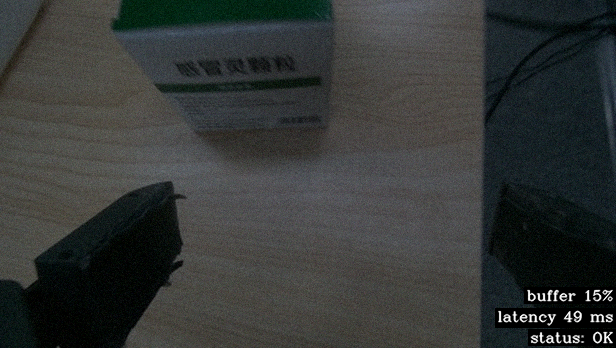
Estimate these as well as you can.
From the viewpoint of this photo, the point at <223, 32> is 10.6cm away.
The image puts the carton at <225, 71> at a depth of 12.6cm.
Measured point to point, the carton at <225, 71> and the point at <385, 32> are 11.5cm apart.
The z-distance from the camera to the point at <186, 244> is 15.6cm.
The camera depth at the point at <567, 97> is 86.5cm.
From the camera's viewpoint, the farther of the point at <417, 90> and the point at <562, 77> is the point at <562, 77>.
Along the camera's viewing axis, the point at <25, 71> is 19.4cm out.
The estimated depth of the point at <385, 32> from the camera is 19.3cm.
